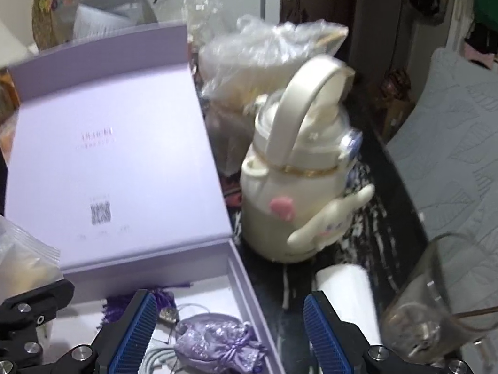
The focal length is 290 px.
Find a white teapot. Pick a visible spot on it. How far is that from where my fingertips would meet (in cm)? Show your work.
Where the fingertips would meet: pixel (232, 297), depth ≈ 12.9 cm
White teapot: pixel (297, 163), depth ≈ 20.6 cm
Ahead = object depth - fingertip depth = 20.6 - 12.9 = 7.7 cm
Right of the fingertips ≈ 4.8 cm
Down from the fingertips ≈ -7.7 cm
Total distance = √(ahead² + right² + down²) = √(7.7² + 4.8² + (-7.7)²) = 11.9 cm
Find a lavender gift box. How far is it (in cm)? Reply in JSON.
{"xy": [114, 179], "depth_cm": 25.0}
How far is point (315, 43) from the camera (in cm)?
27.5
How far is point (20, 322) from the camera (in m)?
0.098
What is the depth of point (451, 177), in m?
0.488
